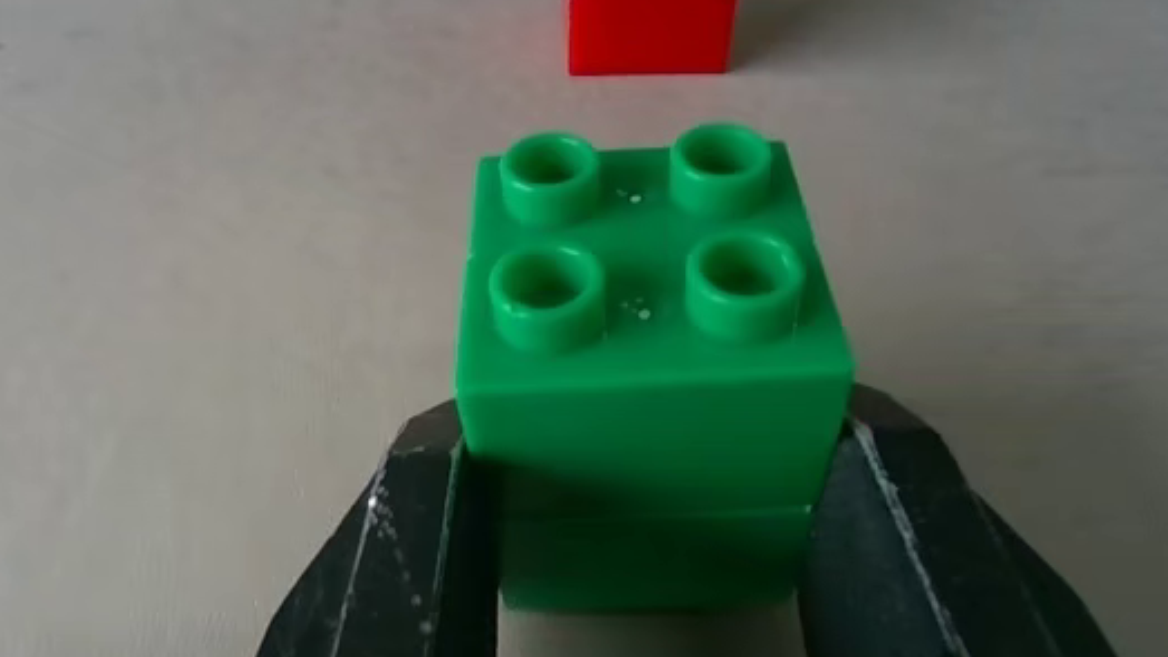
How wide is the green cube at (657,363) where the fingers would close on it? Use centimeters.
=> 3.2cm.
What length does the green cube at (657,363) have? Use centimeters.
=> 4.6cm.
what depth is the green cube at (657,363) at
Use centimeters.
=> 7.3cm.
